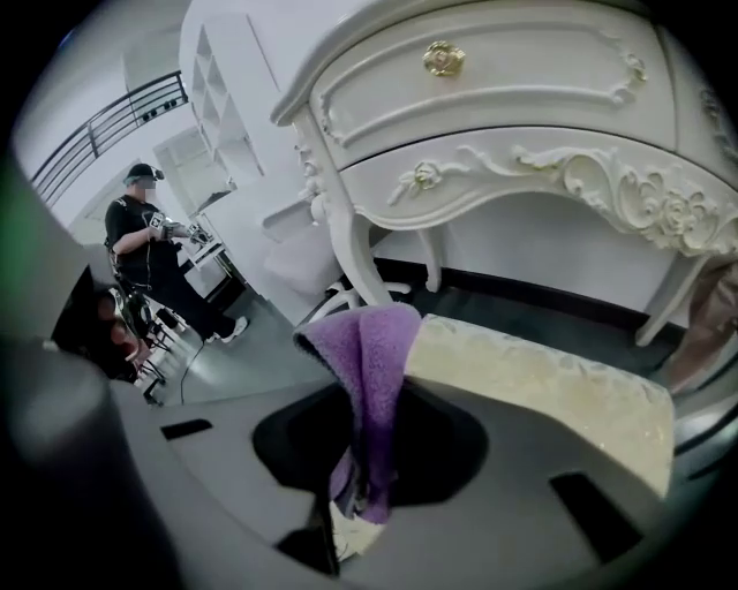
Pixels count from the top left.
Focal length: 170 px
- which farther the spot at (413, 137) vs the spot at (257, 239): The spot at (257, 239).
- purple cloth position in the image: (371, 358)
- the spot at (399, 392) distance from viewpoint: 86 mm.
